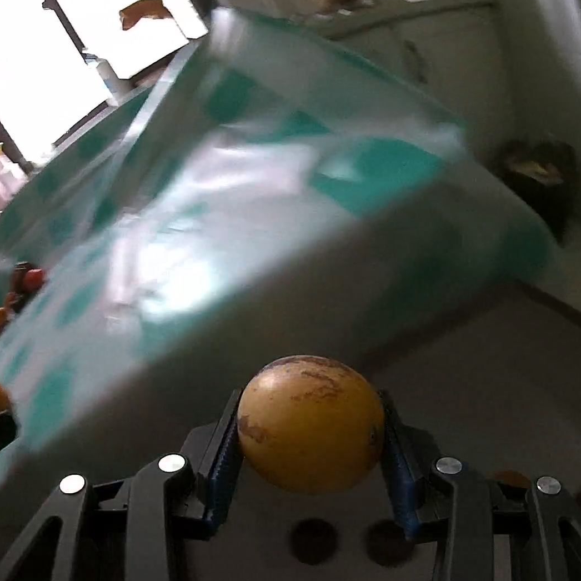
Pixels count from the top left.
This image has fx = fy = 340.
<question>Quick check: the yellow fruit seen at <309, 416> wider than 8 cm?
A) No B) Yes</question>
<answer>A)</answer>
